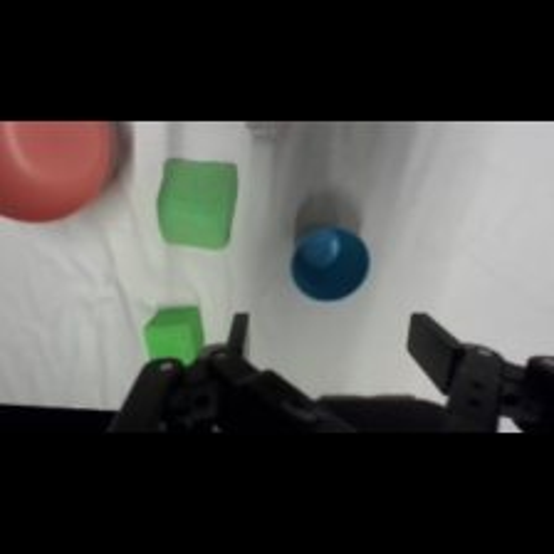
So is the surface at [169, 226] further from the camera than 0.1 meters, would you say?
Yep.
Depth ordering question: the surface at [362, 159] in front of the surface at [414, 392] relative to the camera?
Yep.
Please give distance of the surface at [169, 226] from the surface at [362, 159]. [metres] Tell me briefly.
Just about 0.232 meters.
